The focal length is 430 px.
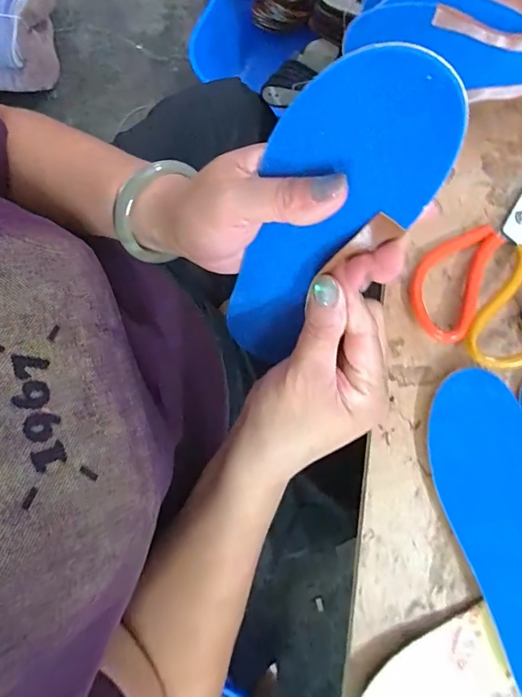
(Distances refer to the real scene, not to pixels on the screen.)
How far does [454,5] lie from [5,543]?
0.415 meters

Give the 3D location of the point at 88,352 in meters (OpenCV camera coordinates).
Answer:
(-0.088, -0.005, 0.227)

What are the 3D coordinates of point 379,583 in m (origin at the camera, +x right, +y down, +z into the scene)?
(0.087, 0.157, 0.371)

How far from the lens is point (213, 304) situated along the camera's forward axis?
0.485 metres

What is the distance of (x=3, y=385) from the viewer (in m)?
0.195

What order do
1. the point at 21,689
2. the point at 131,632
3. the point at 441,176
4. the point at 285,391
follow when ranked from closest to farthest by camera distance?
the point at 441,176, the point at 21,689, the point at 285,391, the point at 131,632

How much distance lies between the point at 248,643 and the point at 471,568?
2.964 ft

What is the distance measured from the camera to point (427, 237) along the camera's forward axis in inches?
13.75

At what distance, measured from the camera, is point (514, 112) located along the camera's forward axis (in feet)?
1.090

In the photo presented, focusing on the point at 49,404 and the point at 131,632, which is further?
the point at 131,632

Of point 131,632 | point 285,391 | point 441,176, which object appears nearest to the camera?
point 441,176

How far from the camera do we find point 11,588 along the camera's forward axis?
0.190 metres

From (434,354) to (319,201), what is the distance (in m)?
0.220

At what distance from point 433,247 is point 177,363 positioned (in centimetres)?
23.3

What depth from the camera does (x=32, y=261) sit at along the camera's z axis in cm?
20.6

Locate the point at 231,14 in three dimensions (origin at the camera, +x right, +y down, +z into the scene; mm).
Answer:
(-79, -870, 910)

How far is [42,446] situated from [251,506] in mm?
132

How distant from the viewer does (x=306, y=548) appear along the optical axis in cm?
57.2

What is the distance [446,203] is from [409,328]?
4.48 inches

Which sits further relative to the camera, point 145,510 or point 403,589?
point 403,589

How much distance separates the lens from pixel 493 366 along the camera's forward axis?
1.098 ft

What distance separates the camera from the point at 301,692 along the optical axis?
3.572ft

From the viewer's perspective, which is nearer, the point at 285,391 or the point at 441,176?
the point at 441,176
